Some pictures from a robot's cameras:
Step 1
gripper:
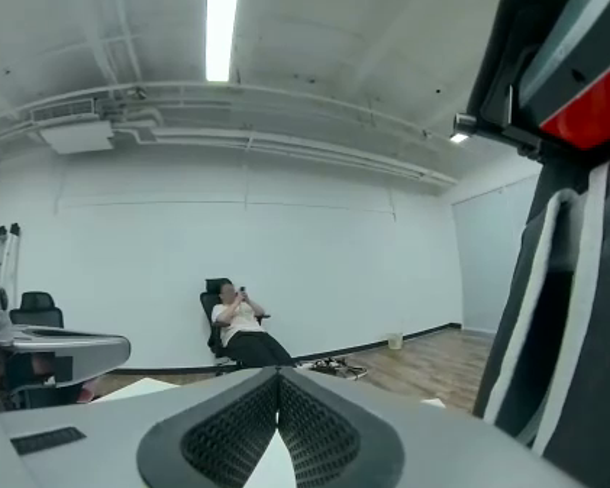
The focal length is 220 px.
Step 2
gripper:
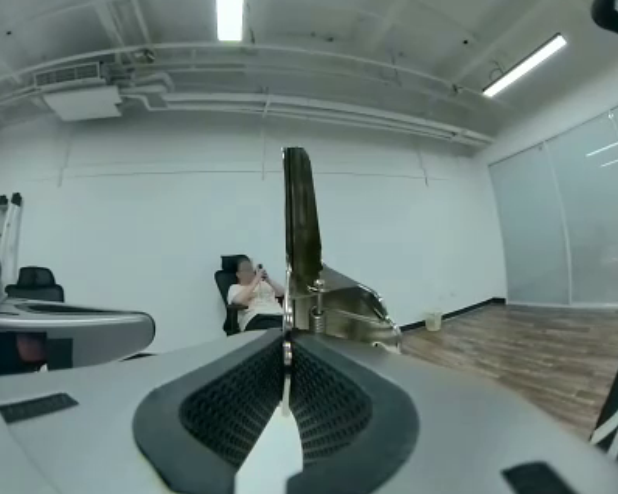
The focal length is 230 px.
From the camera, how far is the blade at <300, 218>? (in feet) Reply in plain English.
The blade at <300, 218> sits 0.4 ft from the camera.

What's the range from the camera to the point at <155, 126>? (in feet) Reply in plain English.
The range from the camera to the point at <155, 126> is 7.2 ft.

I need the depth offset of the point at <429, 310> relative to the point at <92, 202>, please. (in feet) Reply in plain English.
The point at <429, 310> is more remote from the camera than the point at <92, 202> by 3.8 ft.

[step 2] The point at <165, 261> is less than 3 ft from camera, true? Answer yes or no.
No

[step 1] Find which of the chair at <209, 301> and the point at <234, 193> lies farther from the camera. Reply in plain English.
Seen from the camera, of the chair at <209, 301> and the point at <234, 193> the further one is the point at <234, 193>.

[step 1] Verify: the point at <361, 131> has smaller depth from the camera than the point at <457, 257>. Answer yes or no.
Yes

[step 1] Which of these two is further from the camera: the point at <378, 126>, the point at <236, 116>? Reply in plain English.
Of the point at <378, 126> and the point at <236, 116>, the one with the larger depth is the point at <378, 126>.

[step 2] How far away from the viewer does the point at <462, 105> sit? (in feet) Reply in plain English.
Seen from the camera, the point at <462, 105> lies at a depth of 10.2 ft.

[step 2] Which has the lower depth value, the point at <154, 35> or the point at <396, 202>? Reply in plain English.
Checking the point at <154, 35> against the point at <396, 202>, the one with less depth is the point at <154, 35>.

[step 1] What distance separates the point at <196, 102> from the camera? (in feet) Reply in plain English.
Measured from the camera, the point at <196, 102> is 7.2 ft away.

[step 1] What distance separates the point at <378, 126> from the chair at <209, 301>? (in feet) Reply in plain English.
distance from the point at <378, 126> to the chair at <209, 301> is roughly 11.1 ft

